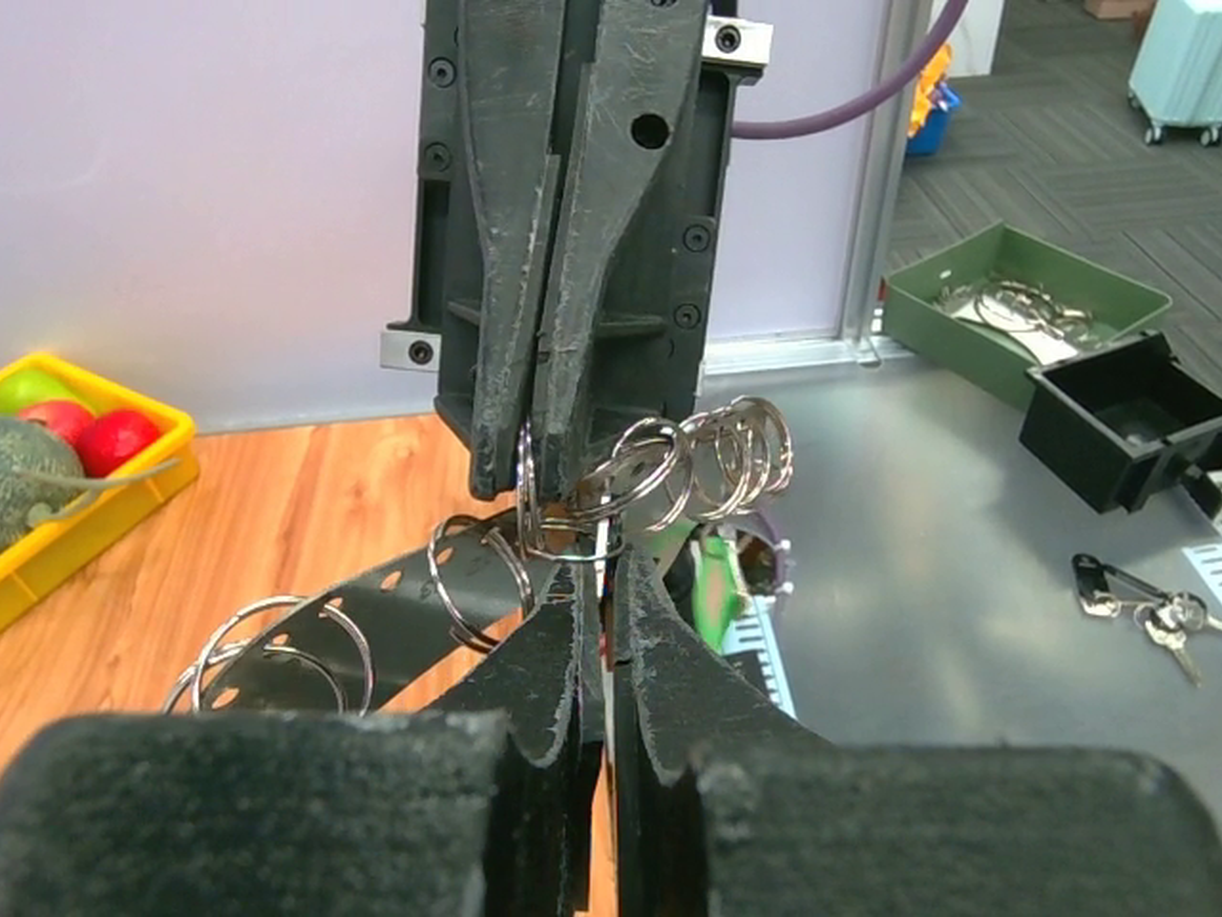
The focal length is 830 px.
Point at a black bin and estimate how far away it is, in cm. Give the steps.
Position in the image: (1102, 449)
Edges: (1111, 346), (1176, 484)
Span in the image = √((1176 − 1111)² + (484 − 346)²) = 153 px
Real span ≈ 13.1 cm
Depth = focal length × real span / span in the image = 830 × 13.1 / 153 = 71.1 cm
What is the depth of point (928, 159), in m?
3.09
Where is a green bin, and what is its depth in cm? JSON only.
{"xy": [1001, 253], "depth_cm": 91.2}
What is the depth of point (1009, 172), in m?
2.98
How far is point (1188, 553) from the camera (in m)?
0.65
